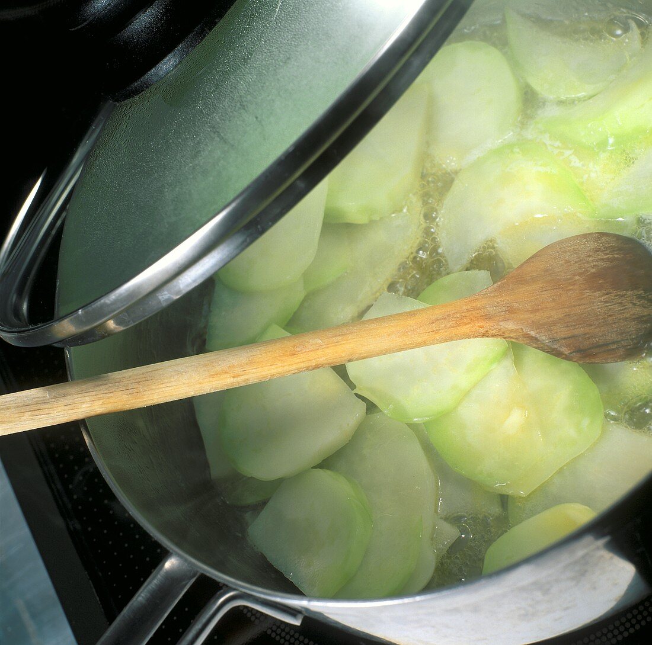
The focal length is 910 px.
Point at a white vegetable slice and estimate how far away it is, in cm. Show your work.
Location: (388, 502)
Endpoints: (388, 417), (389, 594)
Size in the image = √((389 - 388)² + (594 - 417)²) = 177 px
Actual size ≈ 7.5 cm
Depth = focal length · actual size / size in the image = 910 · 7.5 / 177 = 38.6 cm
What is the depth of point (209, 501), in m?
0.40
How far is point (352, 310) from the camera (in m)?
0.44
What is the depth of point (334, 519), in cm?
36.3
